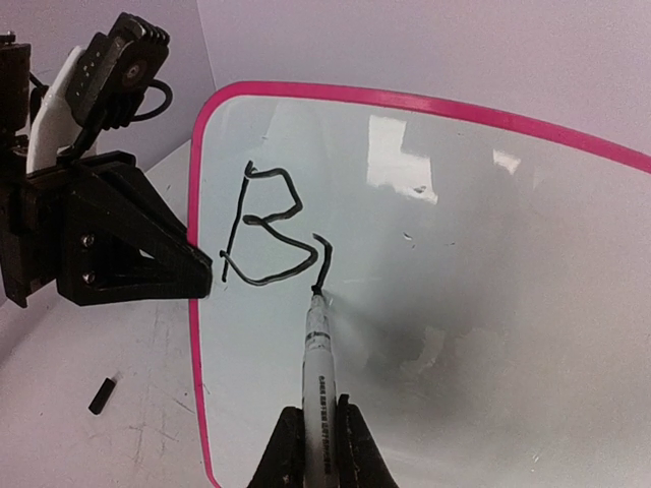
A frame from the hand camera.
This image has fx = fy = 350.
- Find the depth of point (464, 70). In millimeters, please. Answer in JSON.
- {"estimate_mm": 419}
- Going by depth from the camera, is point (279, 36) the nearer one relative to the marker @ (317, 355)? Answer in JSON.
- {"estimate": false}
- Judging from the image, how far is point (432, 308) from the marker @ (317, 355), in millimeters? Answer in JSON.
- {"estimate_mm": 43}
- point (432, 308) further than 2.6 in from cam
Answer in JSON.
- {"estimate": true}
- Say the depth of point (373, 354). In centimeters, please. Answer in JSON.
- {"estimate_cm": 13.0}
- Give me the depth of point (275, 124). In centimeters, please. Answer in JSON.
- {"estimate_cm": 11.9}
